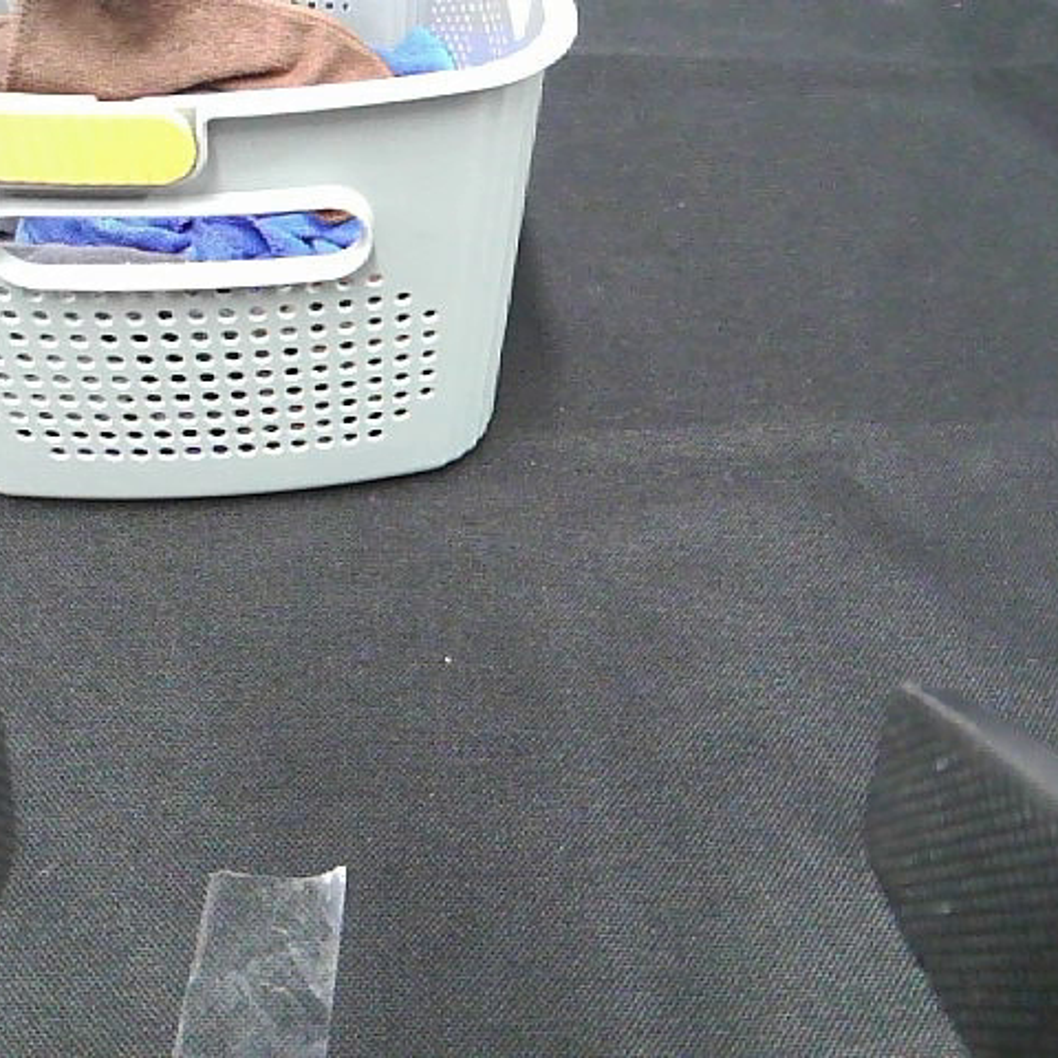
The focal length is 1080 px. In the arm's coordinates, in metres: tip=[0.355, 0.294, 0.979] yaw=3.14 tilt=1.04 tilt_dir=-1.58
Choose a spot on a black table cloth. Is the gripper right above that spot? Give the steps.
Black table cloth: pixel (492, 882)
Spot straight below the gripper: below the image
Gap right in the image ~ 0.025 m
Gap up in the image ~ 0.072 m
Image right, in the arm's axes = (cos(yaw), sin(yaw)) = (cos(3.14), sin(3.14)) = (-1.000, 0.002)
Image up, in the arm's axes = (-sin(yaw), cos(yaw)) = (-0.002, -1.000)
Move = gap right * image right + gap up * image up = 0.025 * (-1.000, 0.002) + 0.072 * (-0.002, -1.000) = (-0.025, -0.072) m
Target = tip + move = (0.355, 0.294) + (-0.025, -0.072) = (0.330, 0.222) m
Length of the move = sqrt((-0.025)**2 + (-0.072)**2) = 0.076 m
Lined up (within 0.02 m)? 0.076 >= 0.02, so no
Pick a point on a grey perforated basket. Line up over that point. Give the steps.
Grey perforated basket: pixel (217, 375)
Spot straight below the gripper: below the image
Gap right in the image ~ -0.076 m
Gap up in the image ~ 0.232 m
Image right, in the arm's axes = (cos(yaw), sin(yaw)) = (cos(3.14), sin(3.14)) = (-1.000, 0.002)
Image up, in the arm's axes = (-sin(yaw), cos(yaw)) = (-0.002, -1.000)
Move = gap right * image right + gap up * image up = -0.076 * (-1.000, 0.002) + 0.232 * (-0.002, -1.000) = (0.076, -0.232) m
Target = tip + move = (0.355, 0.294) + (0.076, -0.232) = (0.431, 0.062) m
Length of the move = sqrt(0.076**2 + (-0.232)**2) = 0.244 m
Lined up before the move (within 0.02 m)? 0.244 >= 0.02, so no
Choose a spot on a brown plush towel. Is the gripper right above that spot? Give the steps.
Brown plush towel: pixel (150, 45)
Spot straight below the gripper: below the image
Gap right in the image ~ -0.123 m
Gap up in the image ~ 0.406 m
Image right, in the arm's axes = (cos(yaw), sin(yaw)) = (cos(3.14), sin(3.14)) = (-1.000, 0.002)
Image up, in the arm's axes = (-sin(yaw), cos(yaw)) = (-0.002, -1.000)
Move = gap right * image right + gap up * image up = -0.123 * (-1.000, 0.002) + 0.406 * (-0.002, -1.000) = (0.122, -0.406) m
Target = tip + move = (0.355, 0.294) + (0.122, -0.406) = (0.477, -0.112) m
Length of the move = sqrt(0.122**2 + (-0.406)**2) = 0.424 m
Lined up (within 0.02 m)? 0.424 >= 0.02, so no
